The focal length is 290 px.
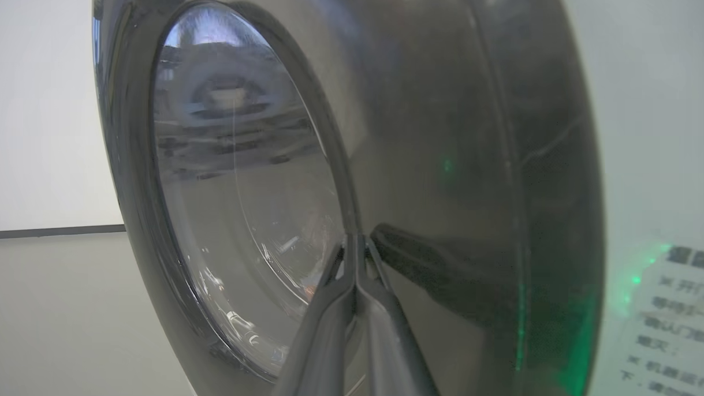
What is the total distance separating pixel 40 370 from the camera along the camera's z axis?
563mm

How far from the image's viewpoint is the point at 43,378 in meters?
0.548

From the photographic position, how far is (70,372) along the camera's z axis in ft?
1.850

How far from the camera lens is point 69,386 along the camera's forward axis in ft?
1.759

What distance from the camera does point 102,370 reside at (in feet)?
1.900
